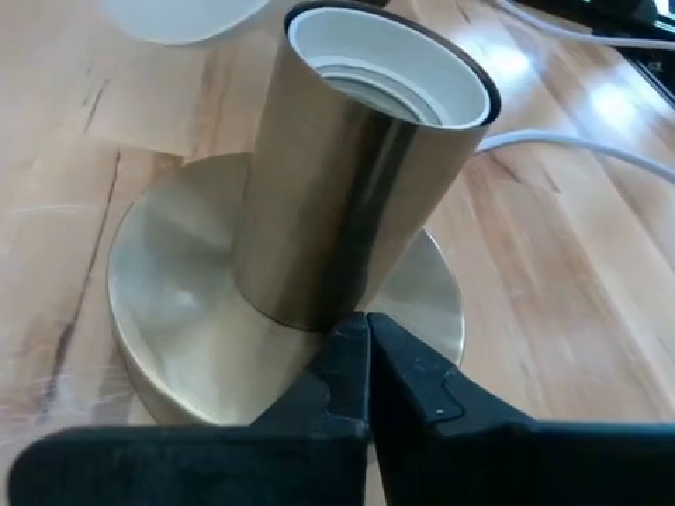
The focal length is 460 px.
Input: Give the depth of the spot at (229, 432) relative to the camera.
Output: The spot at (229, 432) sits about 3.5 centimetres away.
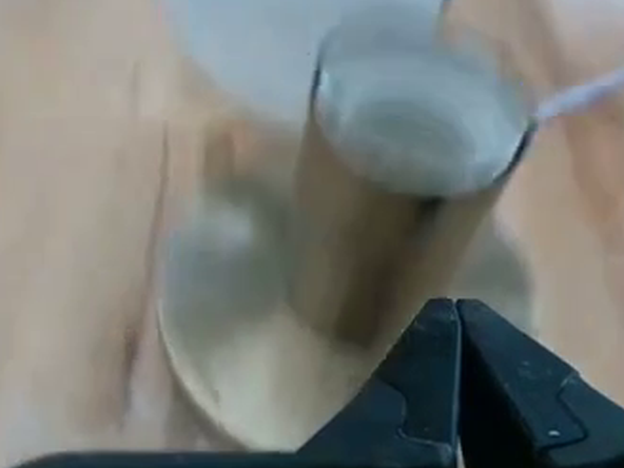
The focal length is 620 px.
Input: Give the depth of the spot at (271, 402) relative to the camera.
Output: The spot at (271, 402) sits about 13.8 centimetres away.
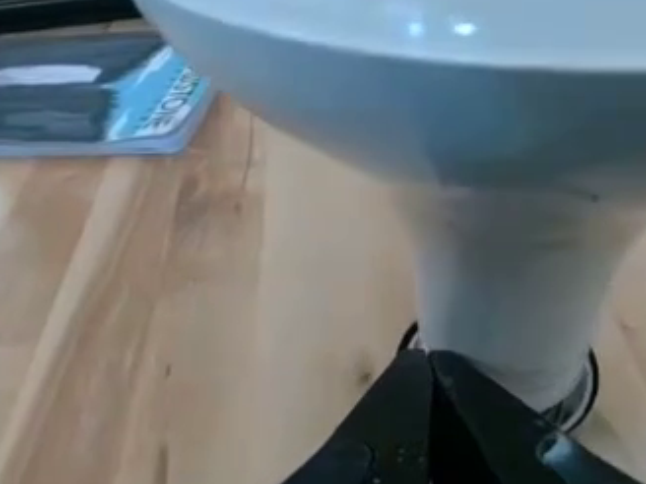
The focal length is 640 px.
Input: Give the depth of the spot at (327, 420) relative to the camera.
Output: The spot at (327, 420) sits about 20.1 centimetres away.
